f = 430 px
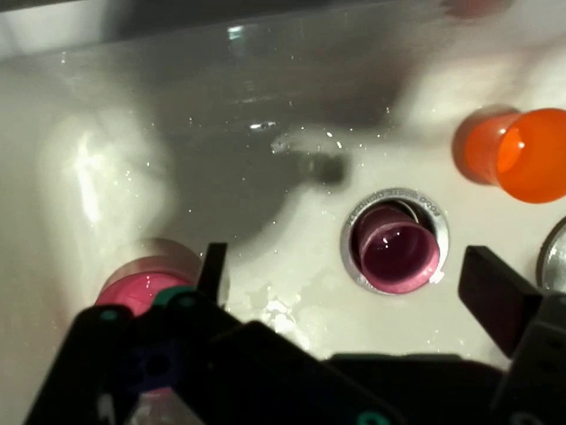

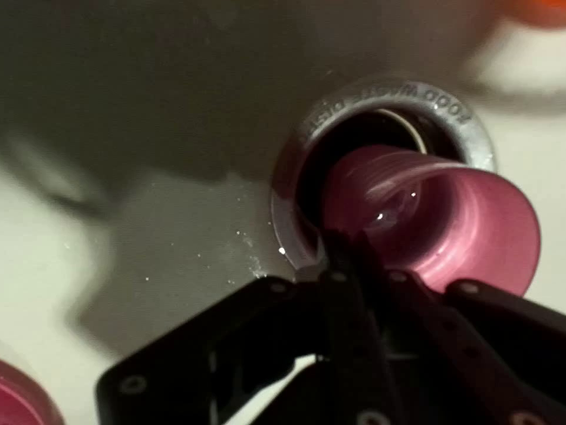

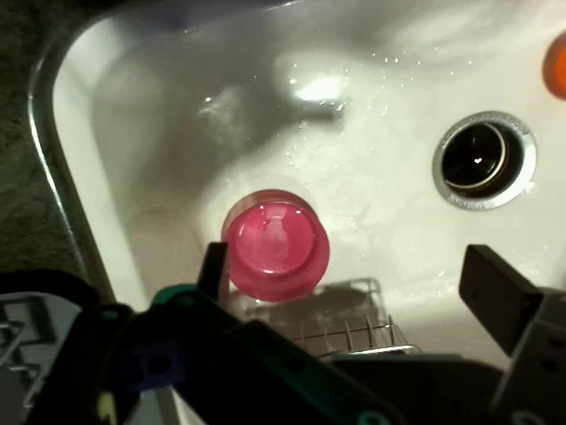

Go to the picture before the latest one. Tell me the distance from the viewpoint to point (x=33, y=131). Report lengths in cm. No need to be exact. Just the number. 17
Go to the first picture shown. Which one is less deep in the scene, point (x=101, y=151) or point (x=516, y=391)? point (x=516, y=391)
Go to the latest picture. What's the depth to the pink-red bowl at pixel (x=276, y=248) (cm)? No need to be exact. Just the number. 52
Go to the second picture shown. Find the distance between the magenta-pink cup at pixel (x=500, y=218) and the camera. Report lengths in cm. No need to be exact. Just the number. 18
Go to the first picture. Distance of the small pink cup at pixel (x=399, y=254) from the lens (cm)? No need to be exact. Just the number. 45
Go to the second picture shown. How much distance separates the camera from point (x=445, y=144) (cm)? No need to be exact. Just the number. 21
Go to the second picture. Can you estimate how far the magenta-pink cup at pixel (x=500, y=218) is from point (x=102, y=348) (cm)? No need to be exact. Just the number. 19
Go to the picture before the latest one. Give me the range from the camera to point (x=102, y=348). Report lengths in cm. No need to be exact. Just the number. 21
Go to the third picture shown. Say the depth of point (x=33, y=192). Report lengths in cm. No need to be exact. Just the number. 29
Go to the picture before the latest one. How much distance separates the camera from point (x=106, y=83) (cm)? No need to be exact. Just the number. 17
